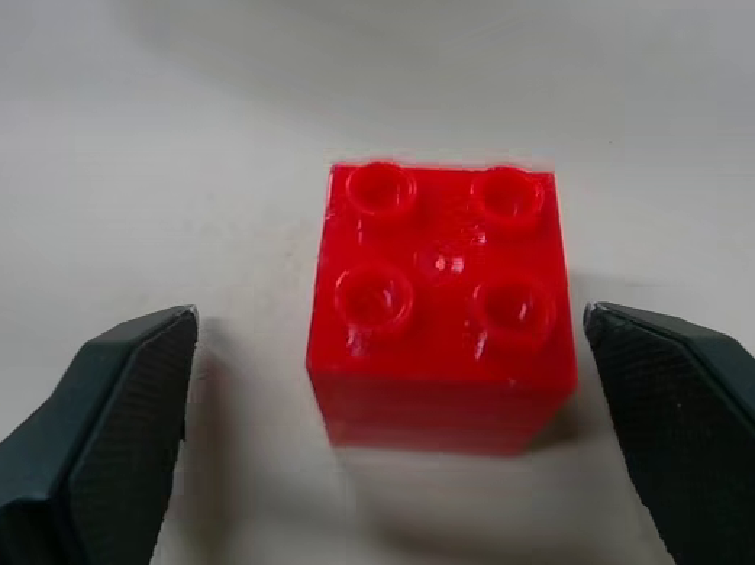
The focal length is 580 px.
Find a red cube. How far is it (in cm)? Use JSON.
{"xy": [441, 329], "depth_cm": 7.6}
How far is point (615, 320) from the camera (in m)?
0.090
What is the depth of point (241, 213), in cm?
12.3
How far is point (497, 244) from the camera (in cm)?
8.1
